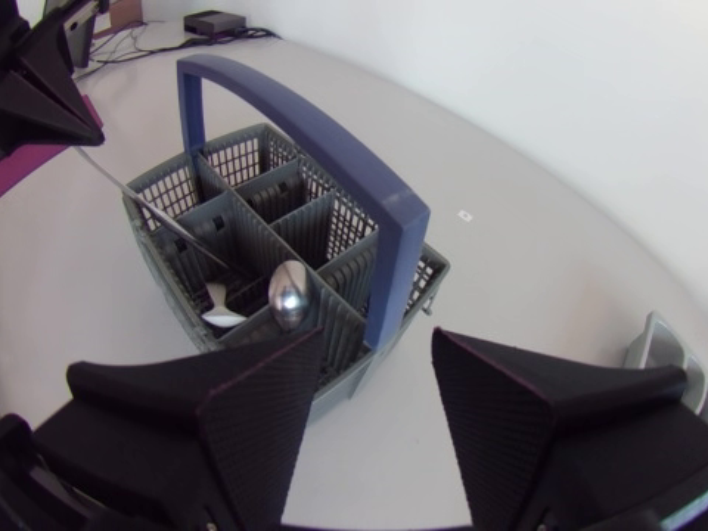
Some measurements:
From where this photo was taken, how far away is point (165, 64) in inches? 25.2 in
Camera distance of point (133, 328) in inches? 10.7 in
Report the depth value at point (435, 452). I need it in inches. 9.8 in
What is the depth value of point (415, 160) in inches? 19.3 in
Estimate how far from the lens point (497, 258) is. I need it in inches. 15.4 in
